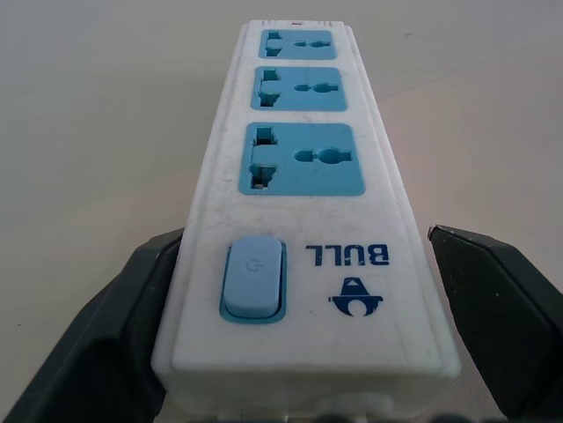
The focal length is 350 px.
Relative to the camera, the spot at pixel (339, 285) sits at a depth of 7 cm.
In terms of distance to the camera, between the power strip at (303, 185) and the spot at pixel (522, 303) the larger belongs to the power strip at (303, 185).
The camera is separated from the spot at pixel (279, 233) by 8 cm.
The spot at pixel (316, 136) and the power strip at (303, 185) are 2 cm apart.
The spot at pixel (316, 136) sits deeper in the scene than the spot at pixel (391, 397), by 4 cm.
The actual distance between the spot at pixel (391, 397) and the spot at pixel (244, 126) is close to 8 cm.
Along the camera's viewing axis, the spot at pixel (311, 173) is 9 cm out.
